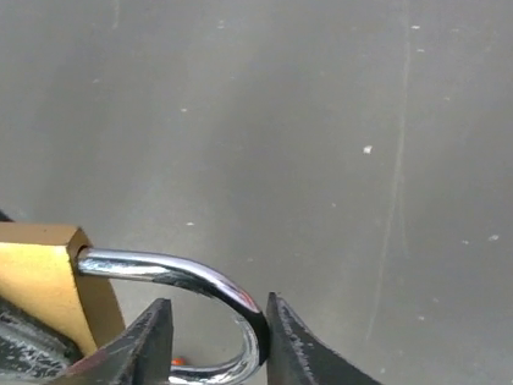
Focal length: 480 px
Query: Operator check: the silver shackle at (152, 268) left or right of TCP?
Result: left
